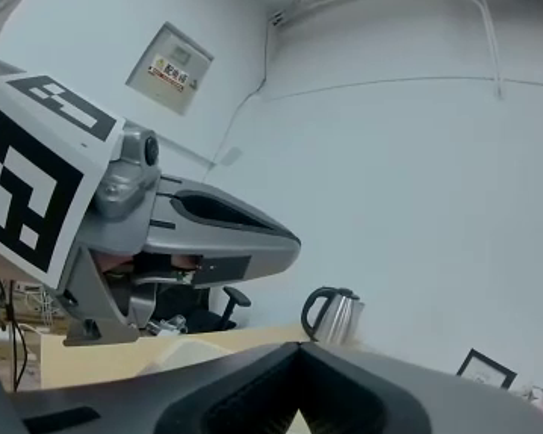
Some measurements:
Q1. Give me the depth of the spot at pixel (307,162). [cm]
A1. 134 centimeters

Q2. So how far away from us is the kettle seen at (328,310) in this picture? [cm]
A2. 74 centimeters

Q3. what depth is the spot at pixel (256,301) at
[cm]
A3. 133 centimeters

Q4. Check whether the distance from the camera to the spot at pixel (351,150) is below 160 centimeters. Reply YES or NO.
A4. YES

Q5. Tell me which of the spot at pixel (167,156) and the spot at pixel (325,218) sits nearer to the lens.
A5. The spot at pixel (325,218)

Q6. What's the range from the camera to the spot at pixel (472,129)? [cm]
A6. 77 centimeters

